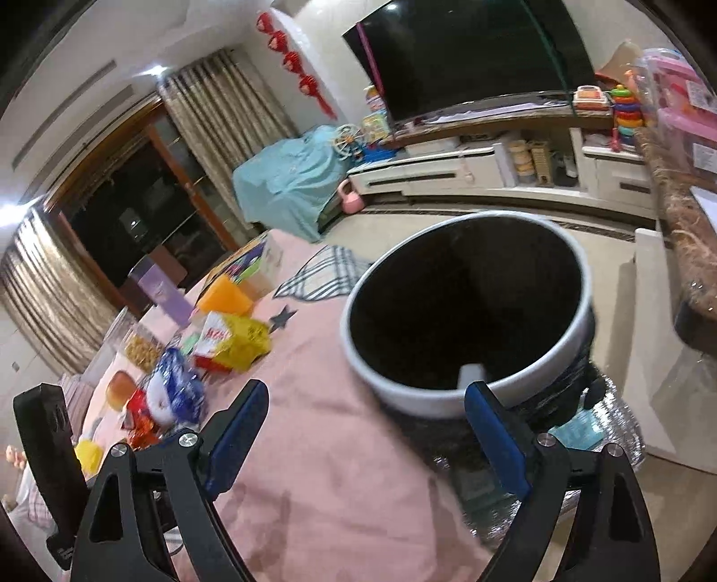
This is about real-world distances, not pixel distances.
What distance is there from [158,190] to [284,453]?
3.672m

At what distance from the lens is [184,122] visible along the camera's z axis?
1689 mm

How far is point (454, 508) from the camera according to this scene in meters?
0.127

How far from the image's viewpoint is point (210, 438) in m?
0.070

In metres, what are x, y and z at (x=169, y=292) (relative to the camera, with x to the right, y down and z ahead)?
(-0.439, -0.034, 0.508)

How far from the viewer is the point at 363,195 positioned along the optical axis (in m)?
1.887

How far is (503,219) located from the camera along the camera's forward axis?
0.738 ft

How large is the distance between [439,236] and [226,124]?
8.978 ft

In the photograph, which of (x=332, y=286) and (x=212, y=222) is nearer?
(x=332, y=286)

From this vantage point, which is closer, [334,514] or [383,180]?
[334,514]

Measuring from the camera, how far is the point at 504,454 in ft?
0.231

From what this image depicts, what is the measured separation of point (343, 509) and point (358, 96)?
2162 mm

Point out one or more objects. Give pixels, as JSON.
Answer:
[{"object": "foam block", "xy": [471, 373]}]

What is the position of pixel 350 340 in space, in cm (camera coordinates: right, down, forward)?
(-1.1, 2.6, 20.9)

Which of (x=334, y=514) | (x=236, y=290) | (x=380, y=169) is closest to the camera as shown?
(x=334, y=514)

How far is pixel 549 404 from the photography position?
120mm

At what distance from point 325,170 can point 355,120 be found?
48.7 centimetres

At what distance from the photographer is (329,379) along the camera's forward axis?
8.69 inches
